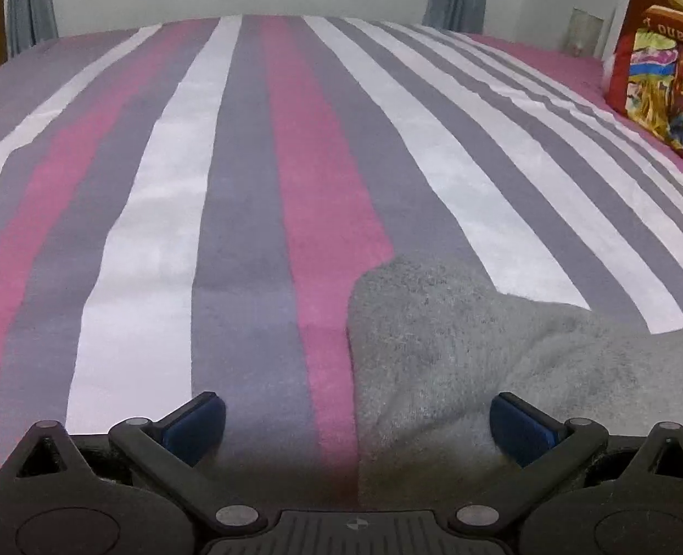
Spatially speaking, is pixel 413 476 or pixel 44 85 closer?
pixel 413 476

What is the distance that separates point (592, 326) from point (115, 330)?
0.226 meters

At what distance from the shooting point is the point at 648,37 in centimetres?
54.9

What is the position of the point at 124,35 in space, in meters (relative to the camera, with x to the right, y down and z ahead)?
(-0.470, -0.527, 0.680)

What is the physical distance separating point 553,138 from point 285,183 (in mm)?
305

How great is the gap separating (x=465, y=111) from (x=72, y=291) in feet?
1.274

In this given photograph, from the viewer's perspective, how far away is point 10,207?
220 mm

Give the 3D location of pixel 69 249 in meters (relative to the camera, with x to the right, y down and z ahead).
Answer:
(-0.154, -0.018, 0.195)

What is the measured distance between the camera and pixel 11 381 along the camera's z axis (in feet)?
0.436

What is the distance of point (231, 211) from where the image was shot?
0.226 m

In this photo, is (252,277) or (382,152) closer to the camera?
(252,277)

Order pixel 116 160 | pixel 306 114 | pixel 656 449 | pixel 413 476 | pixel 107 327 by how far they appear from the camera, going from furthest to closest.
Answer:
pixel 306 114, pixel 116 160, pixel 107 327, pixel 413 476, pixel 656 449

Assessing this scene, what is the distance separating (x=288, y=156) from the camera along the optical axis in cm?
27.9

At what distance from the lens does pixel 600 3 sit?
108.9 cm

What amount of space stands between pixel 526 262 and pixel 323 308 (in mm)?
121

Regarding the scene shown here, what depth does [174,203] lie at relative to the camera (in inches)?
8.99

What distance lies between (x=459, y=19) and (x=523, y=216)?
164.7 cm

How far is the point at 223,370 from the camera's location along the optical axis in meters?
0.151

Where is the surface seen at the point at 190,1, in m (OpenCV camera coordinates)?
(-0.578, -1.047, 1.217)

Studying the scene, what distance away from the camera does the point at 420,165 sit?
0.286 m

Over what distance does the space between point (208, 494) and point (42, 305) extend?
0.162m

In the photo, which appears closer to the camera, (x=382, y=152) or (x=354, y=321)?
(x=354, y=321)

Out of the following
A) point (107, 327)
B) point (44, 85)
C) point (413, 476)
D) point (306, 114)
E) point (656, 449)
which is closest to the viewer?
point (656, 449)
